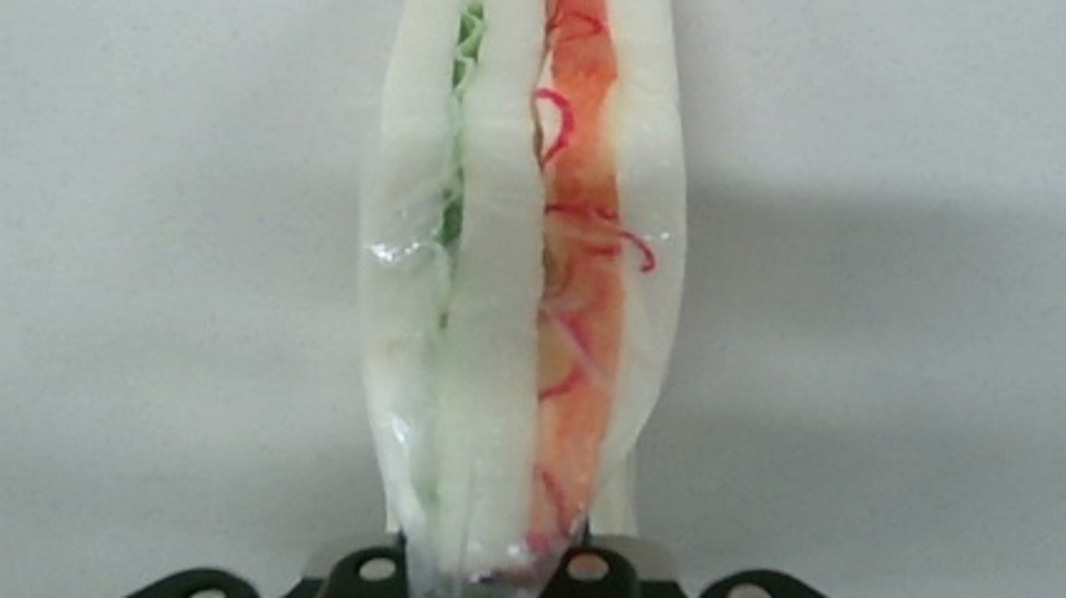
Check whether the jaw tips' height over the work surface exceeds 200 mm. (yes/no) No.
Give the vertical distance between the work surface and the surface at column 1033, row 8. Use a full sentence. Measured up from the work surface, the surface at column 1033, row 8 is at 0 mm.
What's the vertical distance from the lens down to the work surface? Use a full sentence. The camera is 222 mm above the work surface.
